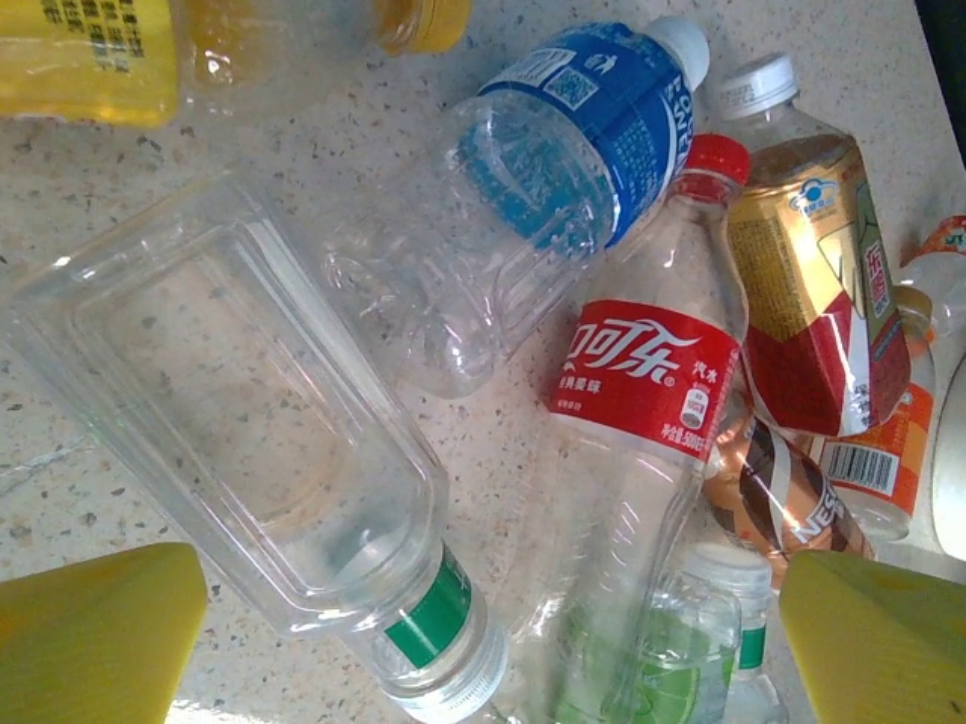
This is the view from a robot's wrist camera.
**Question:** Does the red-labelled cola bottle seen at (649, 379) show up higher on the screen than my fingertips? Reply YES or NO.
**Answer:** YES.

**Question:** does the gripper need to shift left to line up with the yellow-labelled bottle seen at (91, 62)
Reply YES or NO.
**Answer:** YES.

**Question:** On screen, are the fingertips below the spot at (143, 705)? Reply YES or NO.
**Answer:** NO.

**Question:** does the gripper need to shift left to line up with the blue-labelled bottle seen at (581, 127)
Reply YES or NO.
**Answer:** NO.

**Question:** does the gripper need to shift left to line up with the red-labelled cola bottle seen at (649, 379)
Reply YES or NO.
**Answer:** NO.

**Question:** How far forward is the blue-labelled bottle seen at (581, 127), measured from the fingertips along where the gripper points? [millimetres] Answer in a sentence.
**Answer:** Counting only the direction the gripper points, the blue-labelled bottle seen at (581, 127) is ahead of the jaw tips by 105 millimetres.

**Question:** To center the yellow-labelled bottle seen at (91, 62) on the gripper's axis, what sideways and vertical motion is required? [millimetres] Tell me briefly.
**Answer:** Go 72 millimetres left and 73 millimetres up.

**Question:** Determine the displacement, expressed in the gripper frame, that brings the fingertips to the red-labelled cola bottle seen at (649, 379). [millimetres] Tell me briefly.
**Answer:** Move 53 millimetres right, 24 millimetres down and 109 millimetres forward.

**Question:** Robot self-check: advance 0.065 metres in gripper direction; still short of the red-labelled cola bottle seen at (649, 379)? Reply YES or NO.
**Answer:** YES.

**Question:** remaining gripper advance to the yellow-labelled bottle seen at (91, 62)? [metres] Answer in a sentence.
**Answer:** The gripper's remaining advance to be level with the yellow-labelled bottle seen at (91, 62) is 0.048 metres.

